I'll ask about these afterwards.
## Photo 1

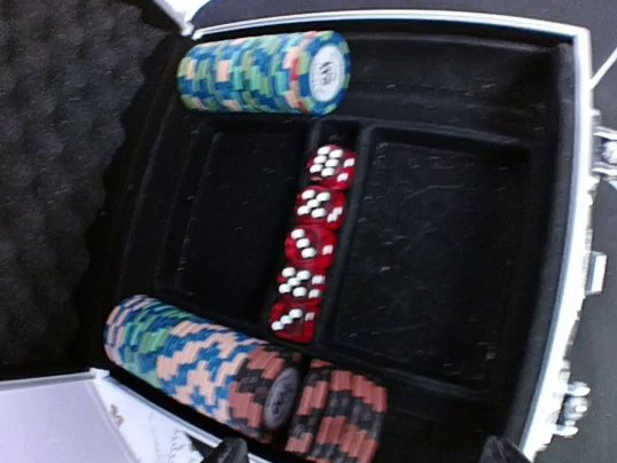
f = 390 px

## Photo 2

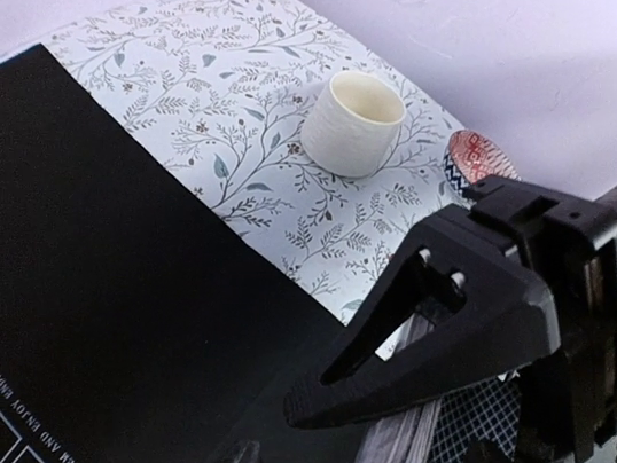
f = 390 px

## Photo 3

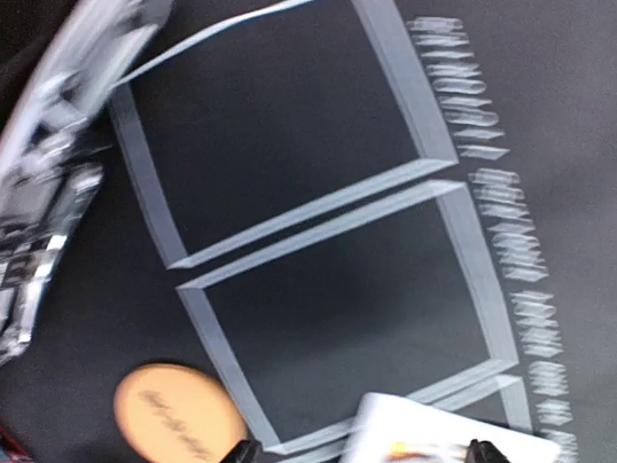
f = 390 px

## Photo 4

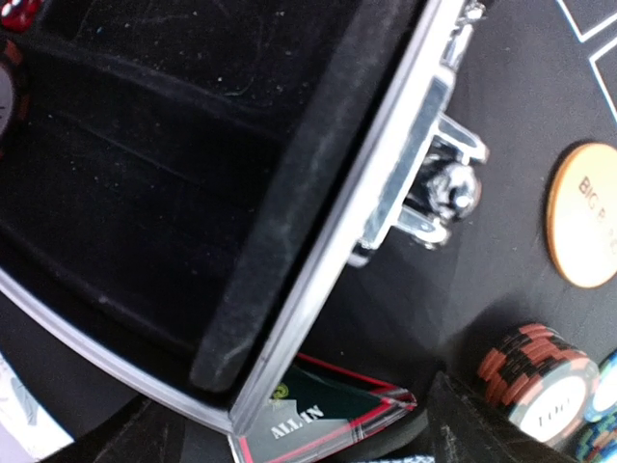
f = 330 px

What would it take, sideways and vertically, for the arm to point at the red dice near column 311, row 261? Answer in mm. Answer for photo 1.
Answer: left by 22 mm and up by 18 mm
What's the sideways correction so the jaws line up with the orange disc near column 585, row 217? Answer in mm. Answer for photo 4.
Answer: right by 89 mm
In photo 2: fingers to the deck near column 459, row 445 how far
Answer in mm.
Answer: approximately 32 mm
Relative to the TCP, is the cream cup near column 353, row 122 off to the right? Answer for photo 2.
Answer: no
